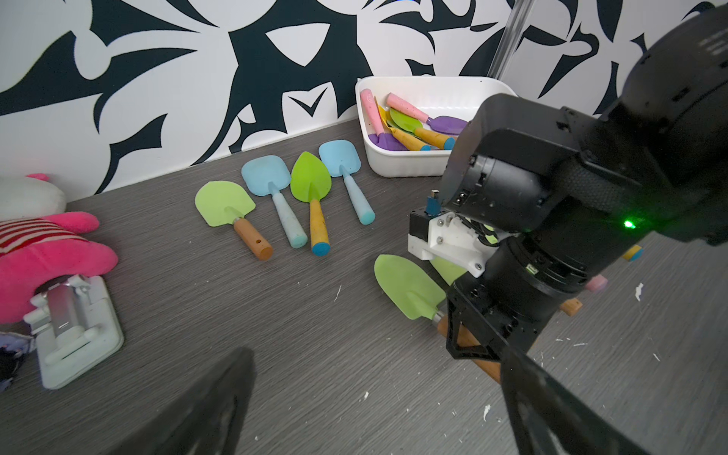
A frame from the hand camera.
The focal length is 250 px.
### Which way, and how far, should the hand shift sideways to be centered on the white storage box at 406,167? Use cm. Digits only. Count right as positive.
6.2

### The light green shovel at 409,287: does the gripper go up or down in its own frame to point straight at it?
down

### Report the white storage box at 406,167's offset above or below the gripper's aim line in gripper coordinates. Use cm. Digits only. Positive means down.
3.8

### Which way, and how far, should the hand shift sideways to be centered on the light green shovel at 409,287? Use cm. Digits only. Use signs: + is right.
5.0

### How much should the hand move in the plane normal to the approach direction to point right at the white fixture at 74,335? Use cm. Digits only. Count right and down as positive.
-31.6, 13.8

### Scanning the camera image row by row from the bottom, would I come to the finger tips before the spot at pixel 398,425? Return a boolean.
False

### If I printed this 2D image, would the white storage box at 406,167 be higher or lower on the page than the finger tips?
Higher

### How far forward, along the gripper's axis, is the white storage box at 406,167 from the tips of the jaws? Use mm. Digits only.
374

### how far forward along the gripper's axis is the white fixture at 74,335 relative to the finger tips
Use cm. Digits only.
12.7

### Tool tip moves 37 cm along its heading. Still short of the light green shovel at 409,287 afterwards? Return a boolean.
False

